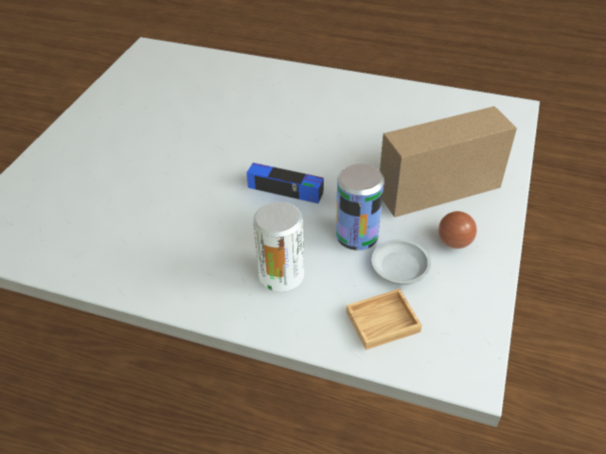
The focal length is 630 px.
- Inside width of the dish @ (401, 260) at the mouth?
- 7.7 centimeters
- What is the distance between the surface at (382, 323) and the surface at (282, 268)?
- 15.4 centimeters
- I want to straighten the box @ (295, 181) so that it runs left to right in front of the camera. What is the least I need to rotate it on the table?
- 19°
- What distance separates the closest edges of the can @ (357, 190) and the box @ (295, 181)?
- 6.2 centimeters
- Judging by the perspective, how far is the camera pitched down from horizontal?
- 45°
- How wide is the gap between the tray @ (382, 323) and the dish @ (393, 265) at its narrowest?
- 1.2 centimeters
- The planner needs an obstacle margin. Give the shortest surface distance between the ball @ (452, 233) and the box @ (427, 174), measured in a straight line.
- 5.4 centimeters
